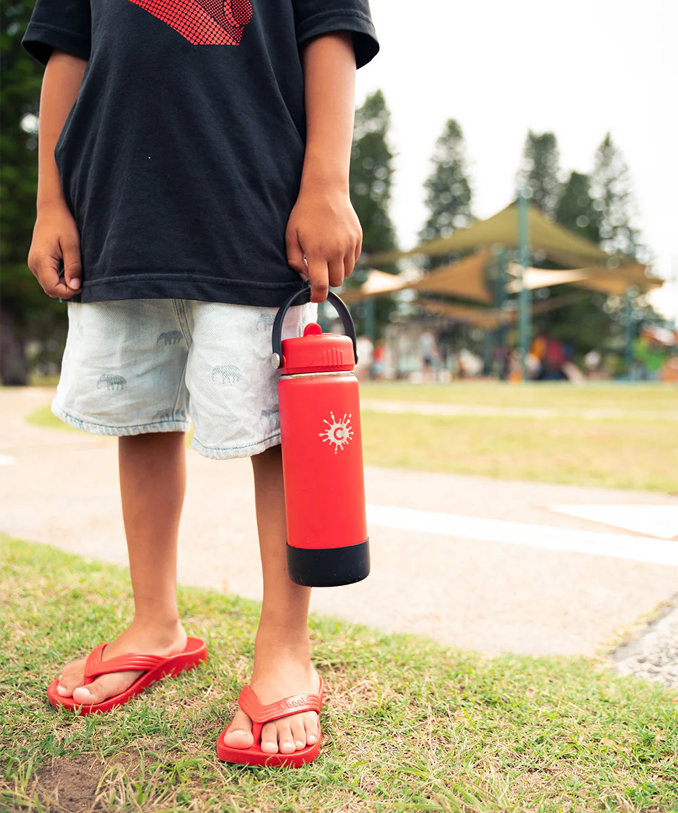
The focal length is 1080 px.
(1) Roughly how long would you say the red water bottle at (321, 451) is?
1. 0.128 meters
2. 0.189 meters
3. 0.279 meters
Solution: 3.
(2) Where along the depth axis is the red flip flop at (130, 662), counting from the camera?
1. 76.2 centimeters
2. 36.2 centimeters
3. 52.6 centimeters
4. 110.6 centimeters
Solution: 4.
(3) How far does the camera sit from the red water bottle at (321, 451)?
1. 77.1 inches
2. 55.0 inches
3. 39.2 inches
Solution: 3.
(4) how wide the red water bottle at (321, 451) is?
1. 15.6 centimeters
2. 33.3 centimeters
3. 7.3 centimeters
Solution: 3.
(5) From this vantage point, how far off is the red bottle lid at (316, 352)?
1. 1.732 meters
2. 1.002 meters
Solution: 2.
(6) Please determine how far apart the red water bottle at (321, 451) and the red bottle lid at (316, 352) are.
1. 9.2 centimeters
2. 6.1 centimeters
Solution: 1.
